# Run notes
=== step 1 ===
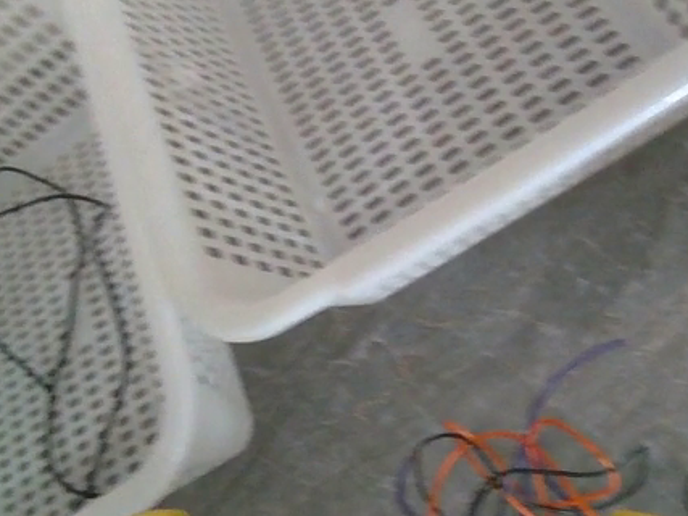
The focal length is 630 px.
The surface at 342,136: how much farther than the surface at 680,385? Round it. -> 0.12 meters
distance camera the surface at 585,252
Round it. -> 0.29 meters
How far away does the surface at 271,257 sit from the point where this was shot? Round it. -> 0.29 meters
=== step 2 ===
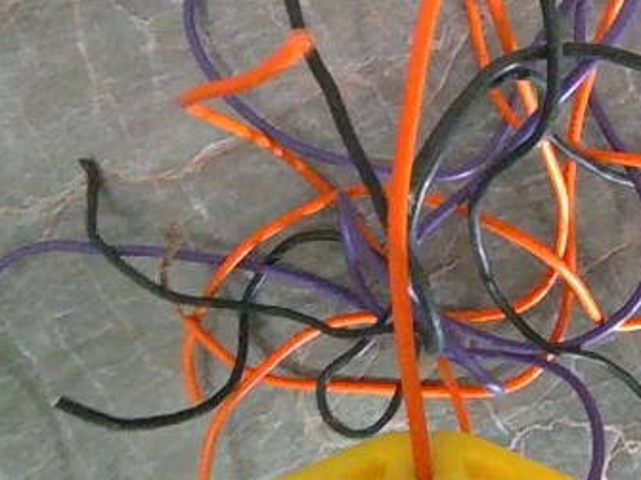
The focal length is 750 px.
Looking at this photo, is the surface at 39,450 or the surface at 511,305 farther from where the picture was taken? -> the surface at 39,450
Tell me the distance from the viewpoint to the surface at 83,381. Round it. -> 0.15 meters
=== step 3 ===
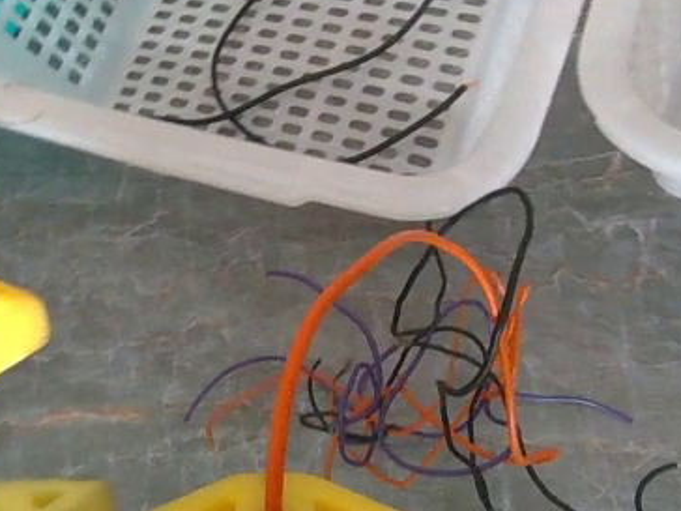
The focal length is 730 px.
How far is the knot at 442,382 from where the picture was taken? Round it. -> 0.31 meters
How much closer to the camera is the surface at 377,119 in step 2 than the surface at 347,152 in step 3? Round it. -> 0.21 meters
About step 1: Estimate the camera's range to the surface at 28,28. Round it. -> 0.42 meters
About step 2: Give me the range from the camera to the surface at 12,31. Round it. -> 0.14 meters
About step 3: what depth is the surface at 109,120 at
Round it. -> 0.25 meters
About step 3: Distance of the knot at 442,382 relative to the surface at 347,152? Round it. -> 0.11 meters
